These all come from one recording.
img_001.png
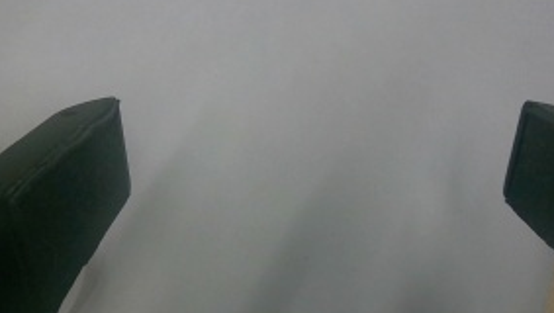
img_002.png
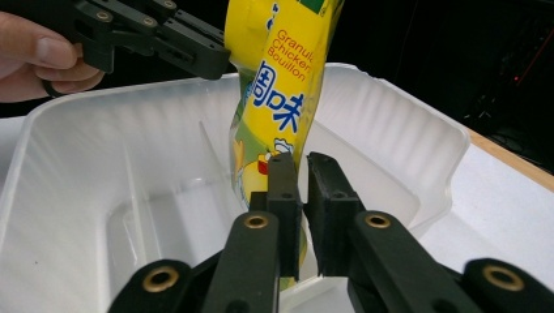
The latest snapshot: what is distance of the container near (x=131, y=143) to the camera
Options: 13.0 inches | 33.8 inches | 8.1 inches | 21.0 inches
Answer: 8.1 inches
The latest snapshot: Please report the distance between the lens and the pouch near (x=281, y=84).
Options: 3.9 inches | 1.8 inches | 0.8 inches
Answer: 3.9 inches
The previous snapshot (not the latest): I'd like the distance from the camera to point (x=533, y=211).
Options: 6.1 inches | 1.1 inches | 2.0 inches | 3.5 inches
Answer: 3.5 inches
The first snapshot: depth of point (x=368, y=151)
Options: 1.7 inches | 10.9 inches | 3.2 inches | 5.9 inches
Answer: 5.9 inches
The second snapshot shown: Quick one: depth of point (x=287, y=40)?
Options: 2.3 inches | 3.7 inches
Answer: 3.7 inches
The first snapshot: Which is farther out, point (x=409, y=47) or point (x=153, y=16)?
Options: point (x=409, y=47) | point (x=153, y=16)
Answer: point (x=153, y=16)
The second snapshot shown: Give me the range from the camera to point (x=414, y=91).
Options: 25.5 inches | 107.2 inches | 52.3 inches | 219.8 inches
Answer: 52.3 inches
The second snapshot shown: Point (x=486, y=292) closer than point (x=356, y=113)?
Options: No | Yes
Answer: Yes
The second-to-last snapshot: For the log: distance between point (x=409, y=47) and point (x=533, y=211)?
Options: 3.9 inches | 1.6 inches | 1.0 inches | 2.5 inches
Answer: 3.9 inches
